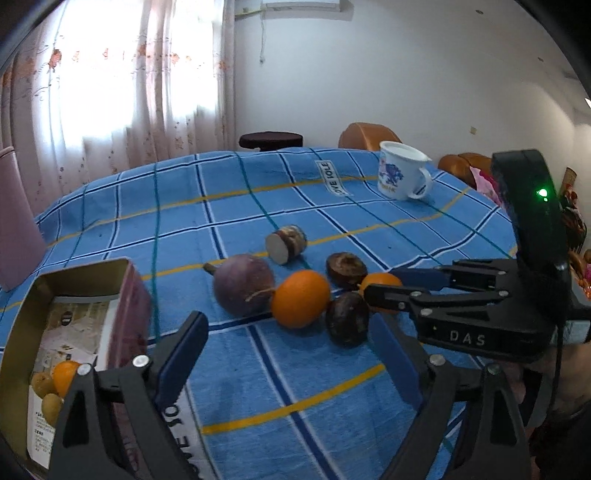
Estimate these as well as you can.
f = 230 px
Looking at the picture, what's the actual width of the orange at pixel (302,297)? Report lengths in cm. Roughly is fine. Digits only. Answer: 5
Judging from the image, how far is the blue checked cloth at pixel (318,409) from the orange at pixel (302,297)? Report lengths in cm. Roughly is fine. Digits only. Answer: 8
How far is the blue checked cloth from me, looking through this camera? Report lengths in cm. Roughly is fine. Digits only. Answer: 12
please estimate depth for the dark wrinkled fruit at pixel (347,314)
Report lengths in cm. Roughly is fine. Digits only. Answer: 15
